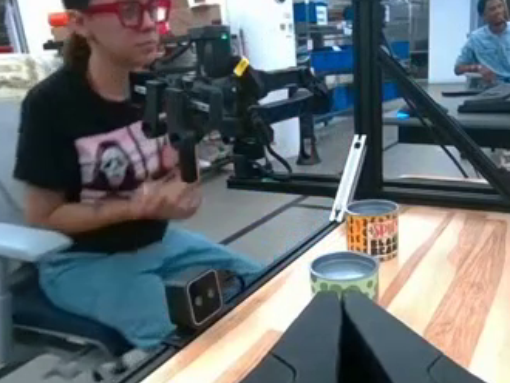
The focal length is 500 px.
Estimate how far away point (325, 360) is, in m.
0.07
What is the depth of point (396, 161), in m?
1.06
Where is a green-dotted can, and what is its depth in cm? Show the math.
Position in the image: (342, 271)
Edge pixels: (310, 270), (378, 277)
Span in the image = √((378 − 310)² + (277 − 270)²) = 68 px
Physical span ≈ 5.9 cm
Depth = focal length × physical span / span in the image = 500 × 5.9 / 68 = 43.4 cm
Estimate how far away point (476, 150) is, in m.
0.73
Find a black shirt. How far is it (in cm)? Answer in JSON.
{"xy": [88, 156], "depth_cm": 91.1}
